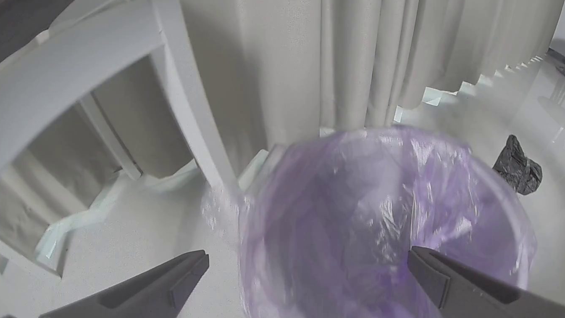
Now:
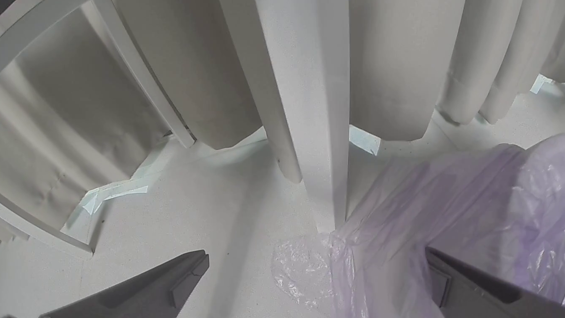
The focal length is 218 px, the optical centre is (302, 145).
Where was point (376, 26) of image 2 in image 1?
[264, 78]
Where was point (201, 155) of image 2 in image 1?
[147, 185]
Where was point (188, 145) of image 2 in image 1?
[136, 177]
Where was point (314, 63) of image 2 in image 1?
[192, 120]
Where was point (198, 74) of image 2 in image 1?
[142, 120]
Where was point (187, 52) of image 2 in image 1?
[134, 104]
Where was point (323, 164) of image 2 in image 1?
[211, 167]
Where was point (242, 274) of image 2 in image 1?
hidden
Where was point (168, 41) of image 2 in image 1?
[120, 96]
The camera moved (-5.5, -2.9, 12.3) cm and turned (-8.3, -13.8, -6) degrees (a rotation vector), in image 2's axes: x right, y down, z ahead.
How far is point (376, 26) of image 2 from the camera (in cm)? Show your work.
Match in image 1: (264, 78)
Lens distortion: too large to triangulate
Depth ≈ 24.6 cm
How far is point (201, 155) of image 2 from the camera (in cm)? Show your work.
Match in image 1: (147, 185)
Lens distortion: too large to triangulate
Depth ≈ 43.7 cm
